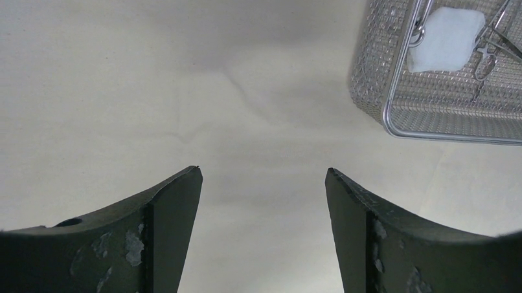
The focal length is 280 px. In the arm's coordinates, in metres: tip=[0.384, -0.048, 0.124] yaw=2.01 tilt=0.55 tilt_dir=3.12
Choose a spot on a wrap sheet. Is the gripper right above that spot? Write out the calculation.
Wrap sheet: at (168, 76)
Spot straight below the gripper: (234, 112)
Offset right in the picture ≈ -0.050 m
Offset up in the picture ≈ 0.034 m
Picture right, in the arm's axes = (cos(yaw), sin(yaw)) = (cos(2.01), sin(2.01)) = (-0.425, 0.905)
Picture up, in the arm's axes = (-sin(yaw), cos(yaw)) = (-0.905, -0.425)
Move = offset right × picture right + offset up × picture up = -0.050 × (-0.425, 0.905) + 0.034 × (-0.905, -0.425) = (-0.010, -0.060) m
Goal = tip + move = (0.384, -0.048) + (-0.010, -0.060) = (0.374, -0.108) m
Distance to move = √((-0.010)² + (-0.060)²) = 0.061 m
Lined up (within 0.02 m)? 0.061 ≥ 0.02, so no
